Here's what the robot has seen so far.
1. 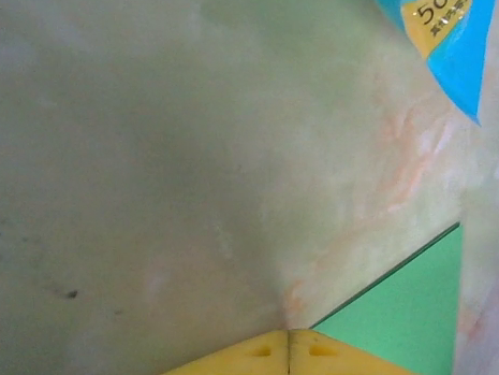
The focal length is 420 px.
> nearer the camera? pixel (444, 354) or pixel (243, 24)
pixel (243, 24)
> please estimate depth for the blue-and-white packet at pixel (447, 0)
approximately 7.4 centimetres
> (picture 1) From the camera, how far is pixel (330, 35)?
approximately 8.3 centimetres
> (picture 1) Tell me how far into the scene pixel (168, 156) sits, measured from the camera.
approximately 6.8 centimetres
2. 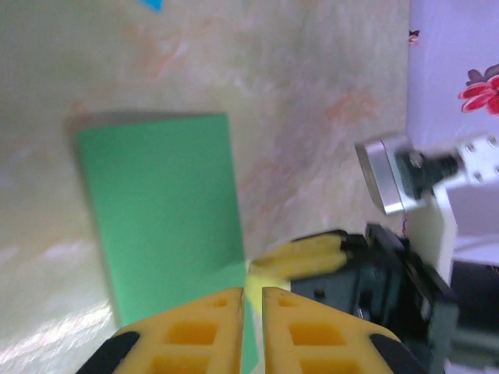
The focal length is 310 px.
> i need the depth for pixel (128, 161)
approximately 15.1 centimetres
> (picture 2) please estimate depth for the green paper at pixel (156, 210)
approximately 16.5 centimetres
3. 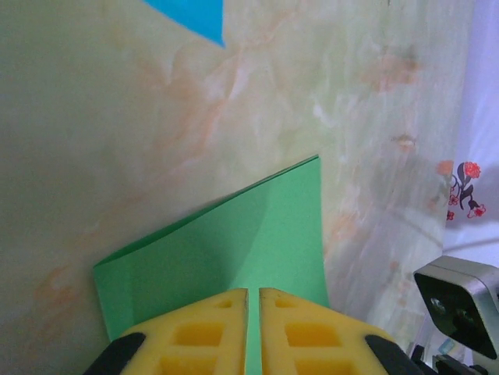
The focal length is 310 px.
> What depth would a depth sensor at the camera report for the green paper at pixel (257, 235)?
approximately 10.6 centimetres
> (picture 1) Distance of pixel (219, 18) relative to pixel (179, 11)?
approximately 0.7 centimetres
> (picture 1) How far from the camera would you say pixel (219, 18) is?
approximately 6.8 centimetres
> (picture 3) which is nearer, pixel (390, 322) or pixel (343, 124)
pixel (343, 124)
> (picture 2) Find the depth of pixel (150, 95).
approximately 15.7 centimetres
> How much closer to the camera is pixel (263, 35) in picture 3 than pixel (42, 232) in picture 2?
3.0 centimetres
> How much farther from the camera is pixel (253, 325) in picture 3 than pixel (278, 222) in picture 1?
2.4 centimetres
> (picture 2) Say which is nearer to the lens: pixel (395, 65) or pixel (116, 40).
pixel (116, 40)
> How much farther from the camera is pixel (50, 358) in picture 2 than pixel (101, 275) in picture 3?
6.5 centimetres
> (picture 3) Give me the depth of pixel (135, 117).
approximately 6.6 centimetres
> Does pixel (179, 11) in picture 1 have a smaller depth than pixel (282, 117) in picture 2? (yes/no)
yes
